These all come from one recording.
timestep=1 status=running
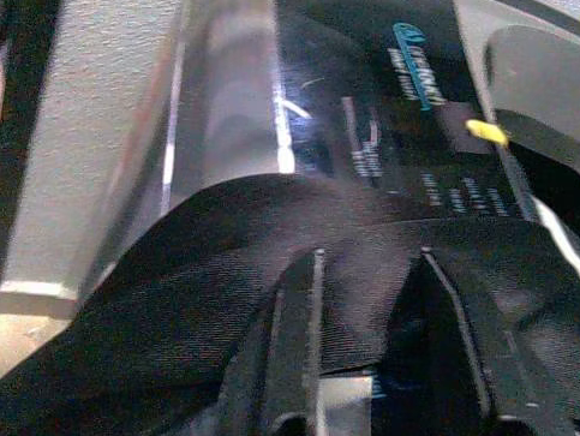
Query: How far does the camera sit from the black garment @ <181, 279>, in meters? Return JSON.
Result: {"answer_m": 0.107}
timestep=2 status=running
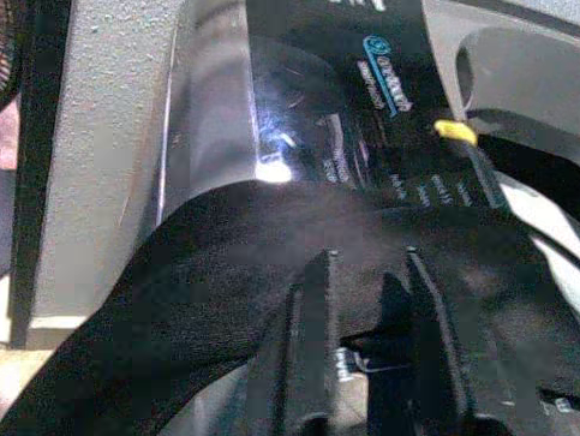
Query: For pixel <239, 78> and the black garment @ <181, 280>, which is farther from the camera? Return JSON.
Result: {"answer": "pixel <239, 78>"}
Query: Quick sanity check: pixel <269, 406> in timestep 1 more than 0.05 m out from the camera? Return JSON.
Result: {"answer": true}
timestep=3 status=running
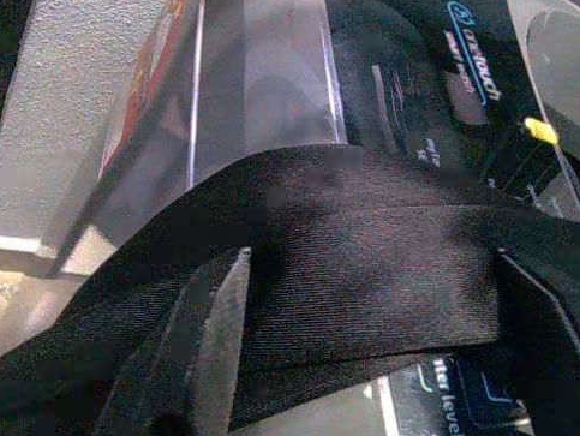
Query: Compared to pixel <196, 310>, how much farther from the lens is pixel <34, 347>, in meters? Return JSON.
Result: {"answer_m": 0.032}
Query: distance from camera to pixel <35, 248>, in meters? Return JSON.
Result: {"answer_m": 0.756}
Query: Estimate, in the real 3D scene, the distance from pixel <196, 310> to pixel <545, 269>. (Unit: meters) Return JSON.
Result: {"answer_m": 0.065}
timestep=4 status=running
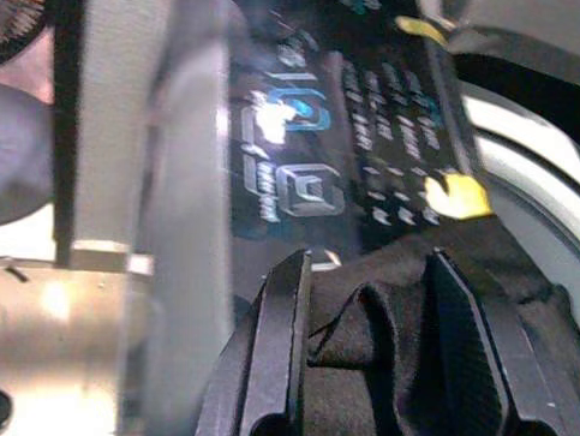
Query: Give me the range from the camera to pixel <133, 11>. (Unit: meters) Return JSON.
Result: {"answer_m": 0.500}
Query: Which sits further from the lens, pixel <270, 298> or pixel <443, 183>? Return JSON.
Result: {"answer": "pixel <443, 183>"}
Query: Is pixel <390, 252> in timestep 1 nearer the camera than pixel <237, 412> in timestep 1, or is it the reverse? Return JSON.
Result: {"answer": "pixel <237, 412> in timestep 1"}
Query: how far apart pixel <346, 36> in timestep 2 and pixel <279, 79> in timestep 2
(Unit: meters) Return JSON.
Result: {"answer_m": 0.046}
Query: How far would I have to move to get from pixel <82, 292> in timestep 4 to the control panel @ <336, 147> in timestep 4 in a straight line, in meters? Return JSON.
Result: {"answer_m": 0.857}
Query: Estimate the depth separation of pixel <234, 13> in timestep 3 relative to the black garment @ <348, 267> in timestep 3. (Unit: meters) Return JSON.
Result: {"answer_m": 0.077}
